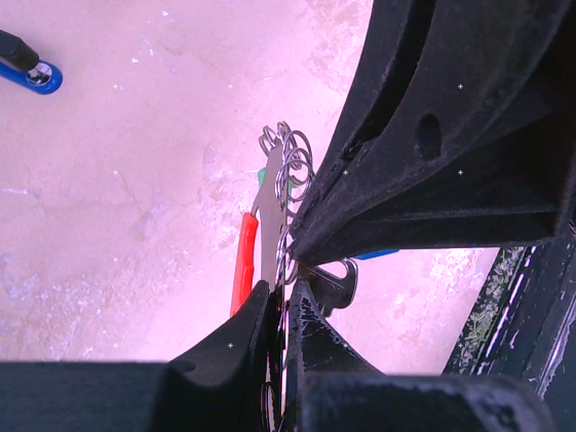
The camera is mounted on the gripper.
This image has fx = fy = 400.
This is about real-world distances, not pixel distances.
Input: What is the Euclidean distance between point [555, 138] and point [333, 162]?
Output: About 2 inches
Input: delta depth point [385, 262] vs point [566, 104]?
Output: About 14 inches
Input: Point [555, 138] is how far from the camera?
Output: About 3 inches
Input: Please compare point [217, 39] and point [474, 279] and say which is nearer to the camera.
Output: Point [474, 279]
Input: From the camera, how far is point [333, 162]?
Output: About 4 inches
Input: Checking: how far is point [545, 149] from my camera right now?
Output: About 3 inches
